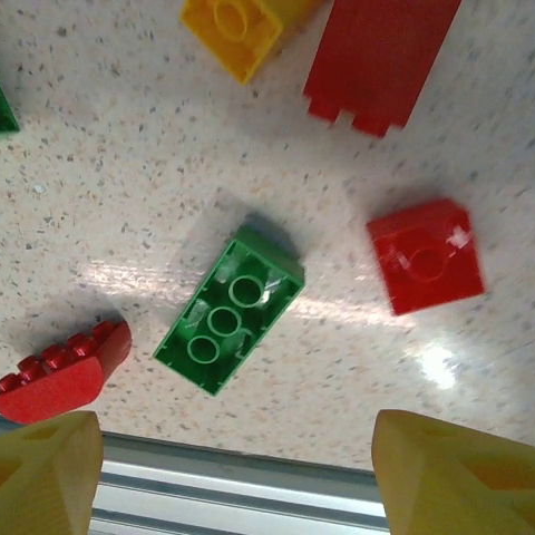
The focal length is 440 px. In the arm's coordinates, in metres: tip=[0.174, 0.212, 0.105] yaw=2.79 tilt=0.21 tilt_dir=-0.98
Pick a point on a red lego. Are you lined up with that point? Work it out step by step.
Red lego: pixel (425, 247)
Where the gripper would land: (271, 294)
Error right in the image ≈ 0.052 m
Error up in the image ≈ 0.022 m
Image right, in the arm's axes = (cos(yaw), sin(yaw)) = (cos(2.79), sin(2.79)) = (-0.939, 0.344)
Image up, in the arm's axes = (-sin(yaw), cos(yaw)) = (-0.344, -0.939)
Move = error right · image right + error up · image up = 0.052 · (-0.939, 0.344) + 0.022 · (-0.344, -0.939) = (-0.056, -0.003) m
Target = tip + move = (0.174, 0.212) + (-0.056, -0.003) = (0.118, 0.209) m
Length of the move = √((-0.056)² + (-0.003)²) = 0.056 m
Lined up (within 0.02 m)? 0.056 ≥ 0.02, so no
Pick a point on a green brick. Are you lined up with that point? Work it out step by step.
Green brick: pixel (254, 281)
Where the gripper would land: (271, 294)
Error right in the image ≈ -0.007 m
Error up in the image ≈ 0.004 m
Image right, in the arm's axes = (cos(yaw), sin(yaw)) = (cos(2.79), sin(2.79)) = (-0.939, 0.344)
Image up, in the arm's axes = (-sin(yaw), cos(yaw)) = (-0.344, -0.939)
Move = error right · image right + error up · image up = -0.007 · (-0.939, 0.344) + 0.004 · (-0.344, -0.939) = (0.005, -0.006) m
Target = tip + move = (0.174, 0.212) + (0.005, -0.006) = (0.179, 0.206) m
Length of the move = √(0.005² + (-0.006)²) = 0.008 m
Lined up (within 0.02 m)? 0.008 < 0.02, so yes
